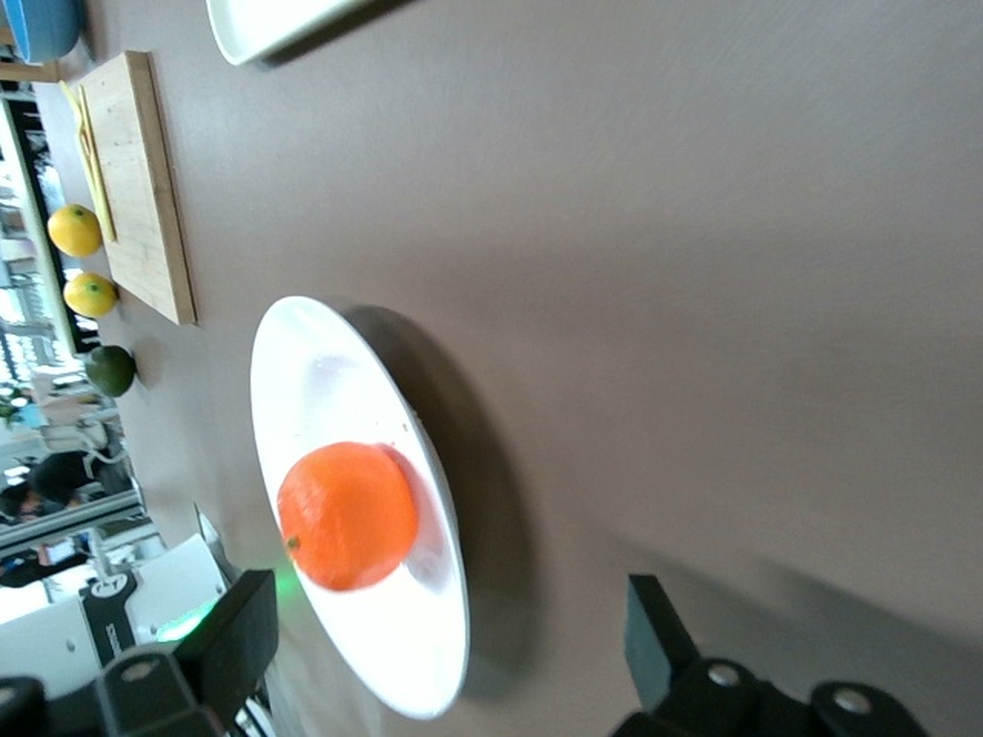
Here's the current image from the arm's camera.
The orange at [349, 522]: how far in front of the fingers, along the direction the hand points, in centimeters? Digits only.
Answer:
10.4
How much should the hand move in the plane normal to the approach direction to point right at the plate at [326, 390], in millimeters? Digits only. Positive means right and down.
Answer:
[-81, -29]
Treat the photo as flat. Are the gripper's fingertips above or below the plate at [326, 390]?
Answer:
below
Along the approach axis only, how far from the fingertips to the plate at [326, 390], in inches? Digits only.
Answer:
6.7
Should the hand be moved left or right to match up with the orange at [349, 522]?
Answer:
left
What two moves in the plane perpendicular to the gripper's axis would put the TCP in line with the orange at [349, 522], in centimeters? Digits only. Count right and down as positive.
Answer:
[-5.4, 2.1]
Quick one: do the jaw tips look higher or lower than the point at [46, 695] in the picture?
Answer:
higher
